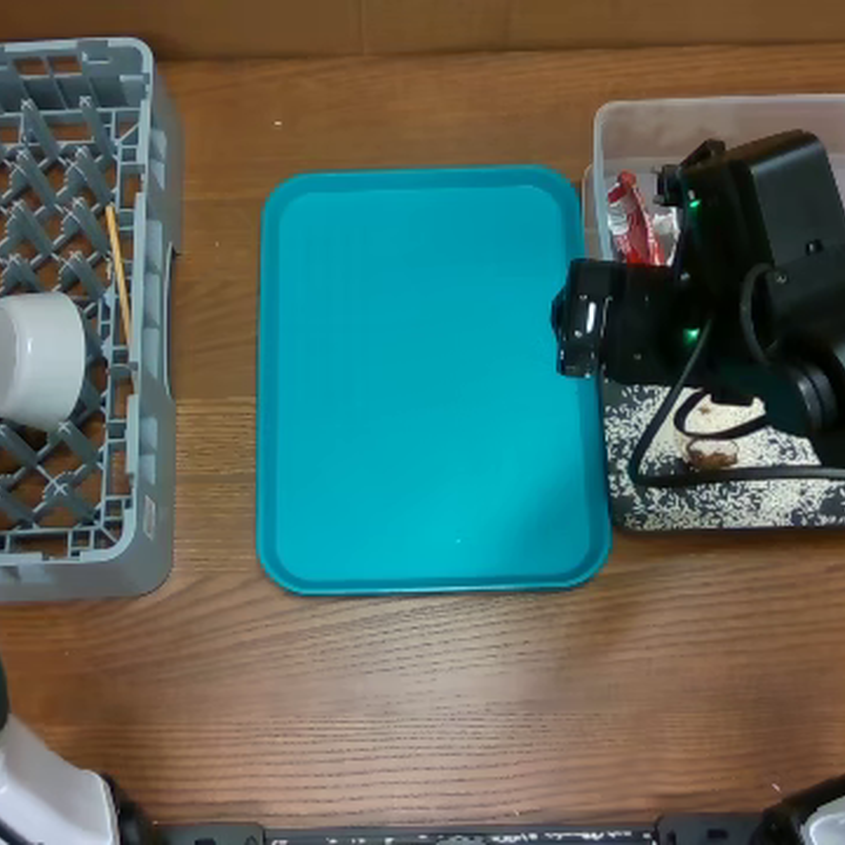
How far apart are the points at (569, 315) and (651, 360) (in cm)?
5.2
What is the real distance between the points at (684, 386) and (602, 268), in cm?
8.1
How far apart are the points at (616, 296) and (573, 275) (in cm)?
2.7
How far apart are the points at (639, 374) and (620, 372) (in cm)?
1.2
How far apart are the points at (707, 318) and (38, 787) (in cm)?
44.3
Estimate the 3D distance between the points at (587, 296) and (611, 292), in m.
0.014
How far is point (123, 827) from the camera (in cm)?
69.5
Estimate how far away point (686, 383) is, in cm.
60.6
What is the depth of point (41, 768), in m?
0.609
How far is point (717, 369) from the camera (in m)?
0.544
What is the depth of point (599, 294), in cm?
60.7
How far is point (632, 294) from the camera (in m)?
0.590
